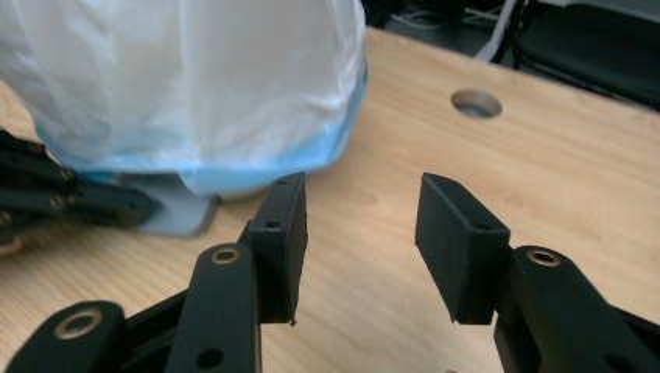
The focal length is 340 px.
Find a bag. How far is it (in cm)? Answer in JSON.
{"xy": [200, 89], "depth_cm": 15.2}
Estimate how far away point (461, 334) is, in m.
0.189
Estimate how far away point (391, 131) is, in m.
0.305
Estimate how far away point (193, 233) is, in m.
0.223
